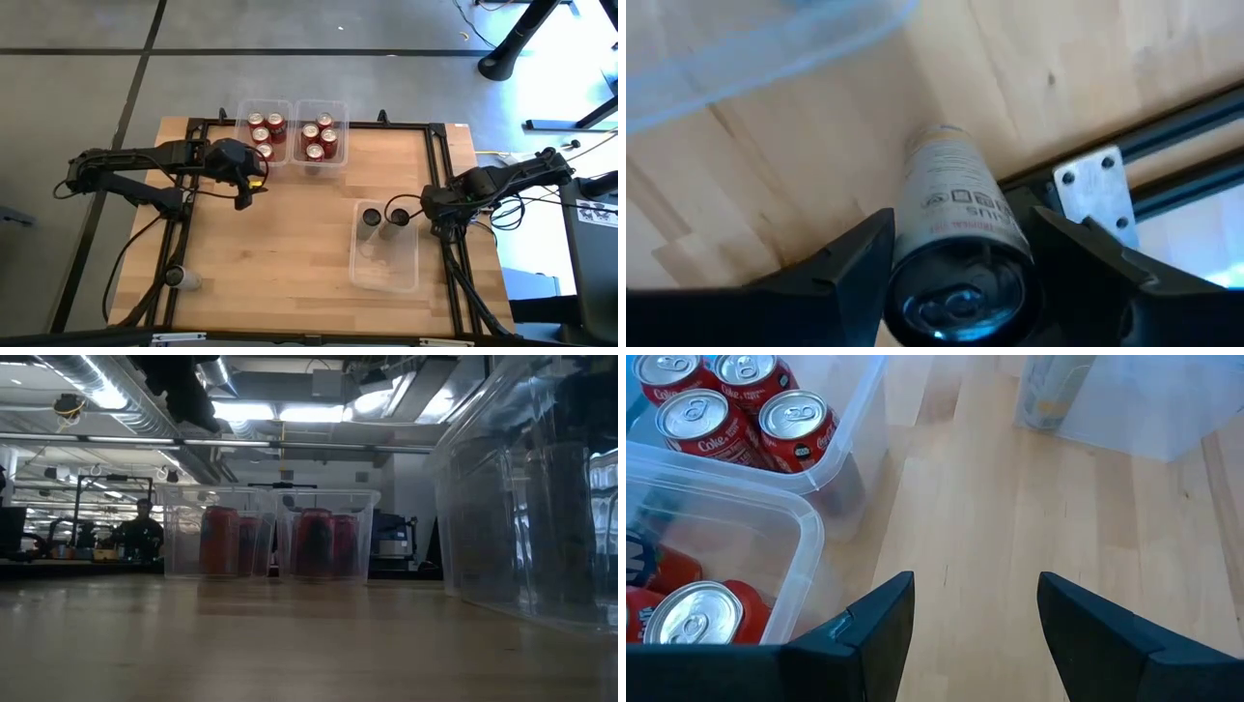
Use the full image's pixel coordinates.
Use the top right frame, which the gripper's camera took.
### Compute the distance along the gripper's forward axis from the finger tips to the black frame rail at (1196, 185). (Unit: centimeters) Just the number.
13.6

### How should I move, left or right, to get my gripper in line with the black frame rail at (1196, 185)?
right

